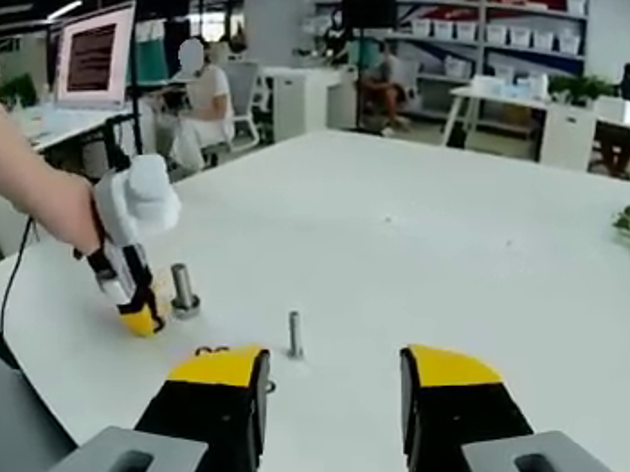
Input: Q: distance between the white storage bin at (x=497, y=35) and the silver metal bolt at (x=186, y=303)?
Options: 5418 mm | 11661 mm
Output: 5418 mm
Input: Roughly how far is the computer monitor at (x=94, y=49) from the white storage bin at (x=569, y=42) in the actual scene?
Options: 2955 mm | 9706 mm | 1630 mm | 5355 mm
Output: 5355 mm
